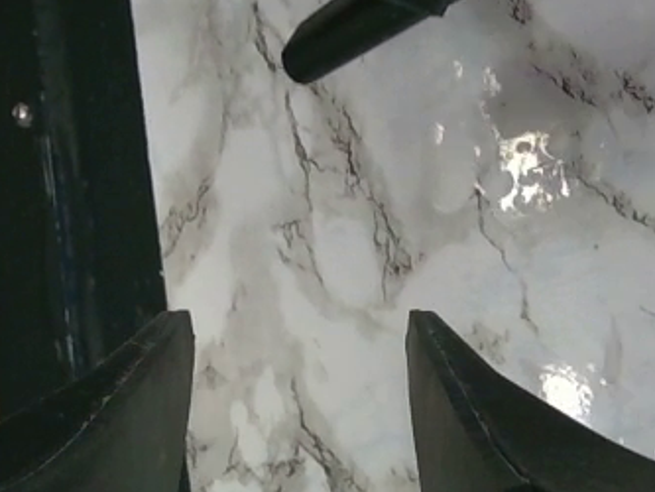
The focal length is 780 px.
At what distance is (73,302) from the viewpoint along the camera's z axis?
0.365 meters

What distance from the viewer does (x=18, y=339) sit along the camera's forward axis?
386 mm

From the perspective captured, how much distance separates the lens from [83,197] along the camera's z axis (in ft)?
1.183

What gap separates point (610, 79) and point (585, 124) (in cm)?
1.6

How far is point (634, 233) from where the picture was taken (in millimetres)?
235

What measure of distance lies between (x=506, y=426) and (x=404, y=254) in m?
0.187

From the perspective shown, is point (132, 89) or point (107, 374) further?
point (132, 89)

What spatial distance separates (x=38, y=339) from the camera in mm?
378

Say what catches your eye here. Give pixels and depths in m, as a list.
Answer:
- marble table [345,146]: 0.287 m

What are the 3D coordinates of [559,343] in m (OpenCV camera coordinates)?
(0.074, 0.031, 0.248)

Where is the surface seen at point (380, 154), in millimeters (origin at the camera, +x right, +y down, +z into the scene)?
(19, -33, 280)

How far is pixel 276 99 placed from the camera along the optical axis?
0.303m

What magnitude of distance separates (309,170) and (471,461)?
0.220 meters

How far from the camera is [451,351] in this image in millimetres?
119

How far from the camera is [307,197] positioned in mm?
297

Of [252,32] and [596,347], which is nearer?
[596,347]

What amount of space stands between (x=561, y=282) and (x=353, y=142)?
3.57 inches

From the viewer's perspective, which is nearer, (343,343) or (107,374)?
(107,374)
